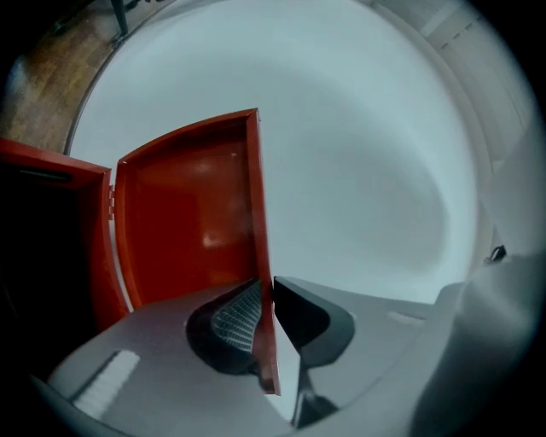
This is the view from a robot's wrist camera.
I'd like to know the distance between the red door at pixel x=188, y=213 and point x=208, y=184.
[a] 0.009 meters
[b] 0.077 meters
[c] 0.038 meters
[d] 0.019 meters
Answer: c
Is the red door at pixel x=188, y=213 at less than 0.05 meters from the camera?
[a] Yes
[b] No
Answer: b
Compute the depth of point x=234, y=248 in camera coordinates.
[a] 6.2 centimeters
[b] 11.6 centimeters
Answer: b
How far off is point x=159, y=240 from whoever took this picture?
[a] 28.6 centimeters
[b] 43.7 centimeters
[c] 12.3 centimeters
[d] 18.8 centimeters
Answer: c
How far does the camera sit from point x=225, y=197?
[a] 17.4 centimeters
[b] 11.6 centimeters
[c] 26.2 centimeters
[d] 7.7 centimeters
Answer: b
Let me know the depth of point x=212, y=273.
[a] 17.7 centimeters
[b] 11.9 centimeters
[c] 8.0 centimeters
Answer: b
